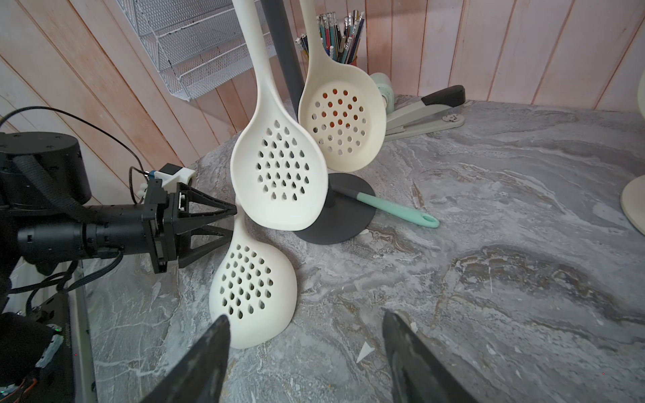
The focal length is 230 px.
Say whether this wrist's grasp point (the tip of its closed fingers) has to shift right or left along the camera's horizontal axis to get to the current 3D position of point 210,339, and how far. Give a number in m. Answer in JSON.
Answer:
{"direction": "left", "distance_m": 0.035}

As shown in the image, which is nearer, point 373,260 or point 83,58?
point 373,260

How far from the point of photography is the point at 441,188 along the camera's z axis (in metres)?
0.325

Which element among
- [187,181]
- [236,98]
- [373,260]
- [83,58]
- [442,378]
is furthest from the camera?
[236,98]

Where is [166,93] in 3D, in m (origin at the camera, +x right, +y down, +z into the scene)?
(-0.363, -0.251, 0.573)

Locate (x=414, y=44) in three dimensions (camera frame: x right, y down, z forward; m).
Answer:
(0.235, -0.322, 0.504)

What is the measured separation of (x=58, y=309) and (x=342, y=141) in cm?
45.3

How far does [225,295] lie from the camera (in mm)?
252

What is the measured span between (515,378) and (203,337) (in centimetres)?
23.9

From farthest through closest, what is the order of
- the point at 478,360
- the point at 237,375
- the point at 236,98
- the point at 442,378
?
the point at 236,98
the point at 237,375
the point at 478,360
the point at 442,378

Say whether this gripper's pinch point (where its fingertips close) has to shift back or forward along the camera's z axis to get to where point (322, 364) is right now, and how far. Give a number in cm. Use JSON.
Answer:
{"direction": "forward", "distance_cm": 12.1}

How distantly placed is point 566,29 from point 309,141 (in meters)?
0.470

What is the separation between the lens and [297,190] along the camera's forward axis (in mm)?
235

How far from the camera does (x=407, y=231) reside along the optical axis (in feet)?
0.956

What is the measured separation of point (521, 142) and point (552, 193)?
105 millimetres

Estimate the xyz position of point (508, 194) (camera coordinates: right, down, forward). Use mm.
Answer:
(256, -5, 289)

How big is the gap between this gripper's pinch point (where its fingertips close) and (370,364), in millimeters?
155

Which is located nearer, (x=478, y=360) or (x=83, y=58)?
(x=478, y=360)

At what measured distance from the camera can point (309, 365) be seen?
0.716 ft

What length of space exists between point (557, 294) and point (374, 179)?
23.5 centimetres

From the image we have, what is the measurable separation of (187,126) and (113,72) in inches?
7.00

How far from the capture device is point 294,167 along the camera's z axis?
0.230m

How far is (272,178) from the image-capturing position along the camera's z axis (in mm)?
242

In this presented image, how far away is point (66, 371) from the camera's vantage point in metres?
0.267

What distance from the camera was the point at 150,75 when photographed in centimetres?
54.0

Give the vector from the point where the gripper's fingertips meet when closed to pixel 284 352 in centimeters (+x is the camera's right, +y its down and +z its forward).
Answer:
(-2.7, 9.7, 13.7)
